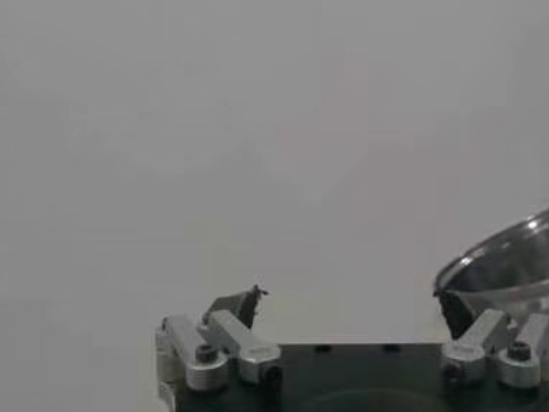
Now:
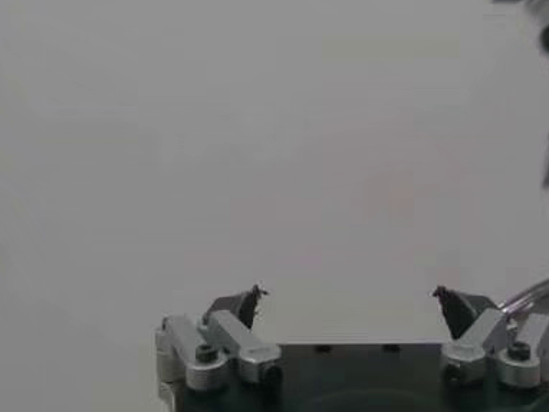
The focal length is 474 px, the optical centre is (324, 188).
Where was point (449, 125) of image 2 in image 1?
[433, 76]
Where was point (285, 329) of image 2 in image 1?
[273, 273]
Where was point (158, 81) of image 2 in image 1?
[143, 29]
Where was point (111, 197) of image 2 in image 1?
[99, 146]
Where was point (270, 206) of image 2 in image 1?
[258, 155]
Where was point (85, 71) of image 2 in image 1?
[68, 18]
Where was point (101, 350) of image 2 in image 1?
[95, 295]
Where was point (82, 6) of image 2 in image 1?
out of view
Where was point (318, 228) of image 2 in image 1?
[304, 177]
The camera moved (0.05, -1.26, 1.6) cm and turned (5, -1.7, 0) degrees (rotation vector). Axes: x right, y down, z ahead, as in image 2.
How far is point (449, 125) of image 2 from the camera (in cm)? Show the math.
Same point in image 1: (433, 76)
Lens distortion: small
With the camera's turn undone = (433, 76) rotated by (-5, 1.7, 0) degrees = (446, 118)
Disparity in y = 118 − 125 = -7 px, too small to triangulate
Depth ≈ 68.1 cm
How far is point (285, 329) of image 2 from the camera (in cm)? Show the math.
Same point in image 1: (273, 273)
Lens distortion: small
With the camera's turn undone = (273, 273) rotated by (-5, 1.7, 0) degrees = (286, 316)
Disparity in y = 316 − 329 = -13 px
Pixels from centre = 316 − 188 = 128 px
Depth = (focal length × move down − pixels from centre × move ahead) ÷ disparity = (474 × (-1.26) − 128 × 1.6) ÷ (-13) = (-597.24 − 204.8) ÷ (-13) = -802.04 ÷ (-13) = 61.7 cm
